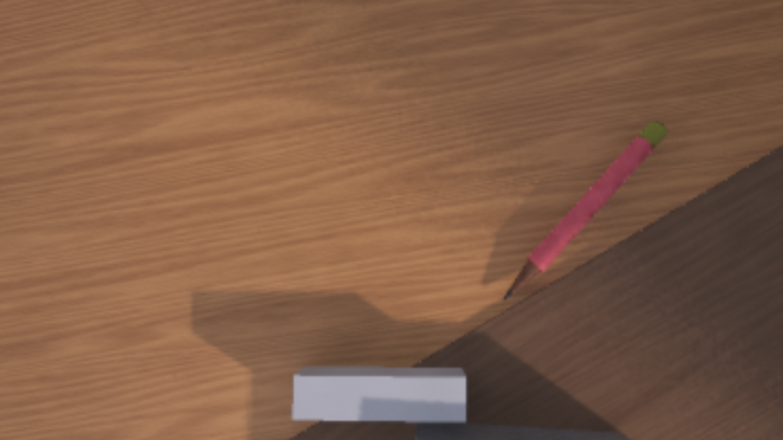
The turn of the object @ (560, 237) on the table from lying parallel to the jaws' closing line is 47°.
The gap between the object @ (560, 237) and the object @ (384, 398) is 3.2 centimeters.
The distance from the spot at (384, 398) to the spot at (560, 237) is 9.1 centimeters.
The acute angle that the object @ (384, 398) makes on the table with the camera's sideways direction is 0°.
